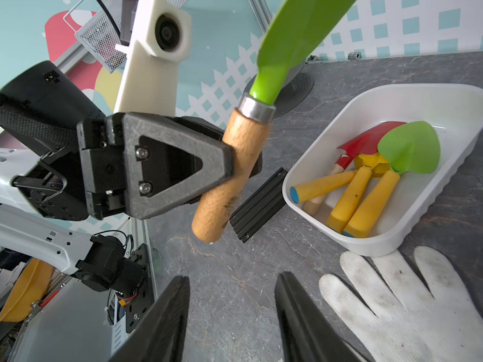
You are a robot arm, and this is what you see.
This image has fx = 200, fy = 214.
Q: How much reach is still needed along the approach axis to get level with the white storage box located at (x=457, y=107)?
A: That'd be 219 millimeters.
Q: How much more forward travel do the fingers need to be level with the wooden handle located at (x=245, y=136)?
A: The wooden handle located at (x=245, y=136): 41 millimeters.
Q: What horizontal-and-vertical displacement aligns the gripper with the wooden handle located at (x=245, y=136)?
A: 6 millimeters to the right and 57 millimeters up.
Q: Could you tell me how far to the left or right the white storage box located at (x=457, y=107) is from the fingers?
A: For the white storage box located at (x=457, y=107): 299 millimeters to the right.
